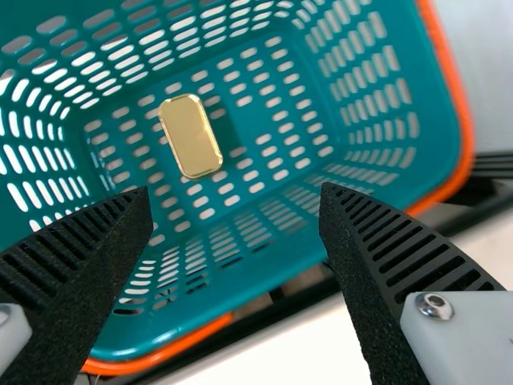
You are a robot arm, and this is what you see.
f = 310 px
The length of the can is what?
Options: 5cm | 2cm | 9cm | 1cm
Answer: 9cm
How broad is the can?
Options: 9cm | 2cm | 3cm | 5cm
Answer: 5cm
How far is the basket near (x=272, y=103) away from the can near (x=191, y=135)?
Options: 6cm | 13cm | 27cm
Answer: 13cm
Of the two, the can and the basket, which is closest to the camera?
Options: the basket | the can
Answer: the can
